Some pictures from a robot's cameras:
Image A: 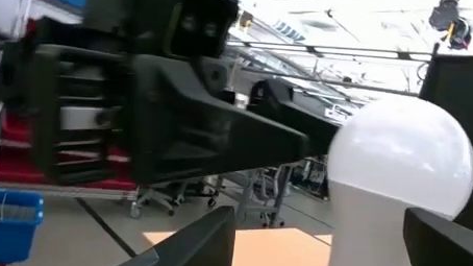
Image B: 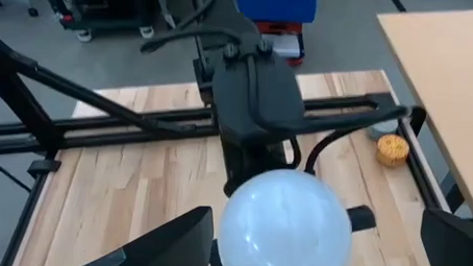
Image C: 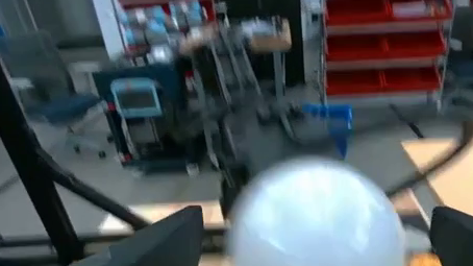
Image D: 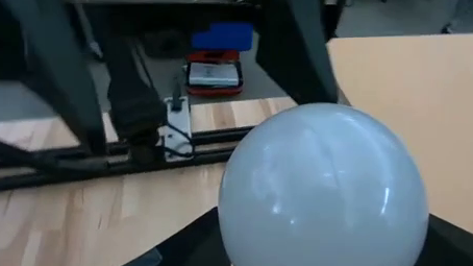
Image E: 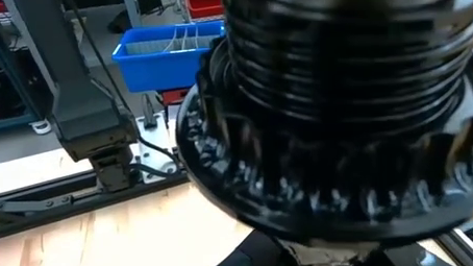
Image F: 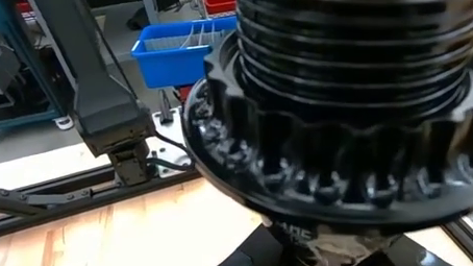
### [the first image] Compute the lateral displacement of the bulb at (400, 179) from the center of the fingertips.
right: 31 mm

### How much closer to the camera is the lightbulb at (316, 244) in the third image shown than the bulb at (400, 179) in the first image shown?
20 mm

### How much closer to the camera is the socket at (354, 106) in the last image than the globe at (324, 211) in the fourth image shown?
21 mm

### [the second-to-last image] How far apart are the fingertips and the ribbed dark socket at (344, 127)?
56 mm

